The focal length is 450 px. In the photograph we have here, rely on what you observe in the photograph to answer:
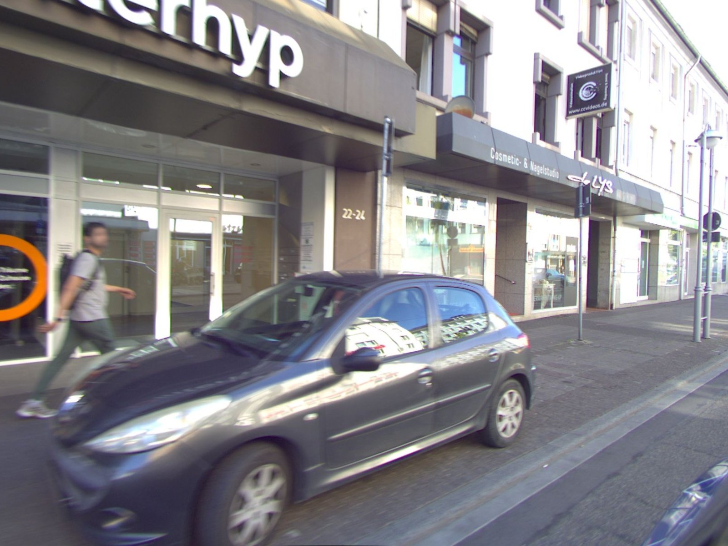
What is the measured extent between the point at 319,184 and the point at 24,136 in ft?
13.9

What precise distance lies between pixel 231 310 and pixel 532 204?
408 inches

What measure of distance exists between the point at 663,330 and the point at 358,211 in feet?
27.1

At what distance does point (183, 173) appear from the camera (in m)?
7.97

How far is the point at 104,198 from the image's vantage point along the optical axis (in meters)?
6.48

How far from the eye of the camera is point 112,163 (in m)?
7.13

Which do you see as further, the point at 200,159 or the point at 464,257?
the point at 464,257

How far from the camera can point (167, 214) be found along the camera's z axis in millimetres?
7133

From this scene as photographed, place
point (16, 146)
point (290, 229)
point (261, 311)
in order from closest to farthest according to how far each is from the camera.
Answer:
point (261, 311), point (16, 146), point (290, 229)

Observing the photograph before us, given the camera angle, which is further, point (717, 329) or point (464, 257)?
point (717, 329)

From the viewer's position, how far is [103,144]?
6.38 meters

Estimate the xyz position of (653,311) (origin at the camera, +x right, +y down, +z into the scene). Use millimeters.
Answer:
(9611, 1227, 15744)

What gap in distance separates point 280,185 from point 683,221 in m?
18.0

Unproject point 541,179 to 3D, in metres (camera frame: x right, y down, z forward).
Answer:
(3.76, -1.92, 9.90)

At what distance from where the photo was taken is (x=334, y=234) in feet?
25.1

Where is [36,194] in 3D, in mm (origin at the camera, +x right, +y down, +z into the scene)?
(-4458, -1027, 5854)

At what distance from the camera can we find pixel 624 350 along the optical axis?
847 centimetres

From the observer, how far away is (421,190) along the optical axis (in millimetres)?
9745

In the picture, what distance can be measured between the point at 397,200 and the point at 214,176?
3434 mm

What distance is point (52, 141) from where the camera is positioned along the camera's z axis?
597cm

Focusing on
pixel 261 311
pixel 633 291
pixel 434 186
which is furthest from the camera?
pixel 633 291

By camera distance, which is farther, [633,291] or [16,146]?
[633,291]

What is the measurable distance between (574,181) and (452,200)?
2697mm
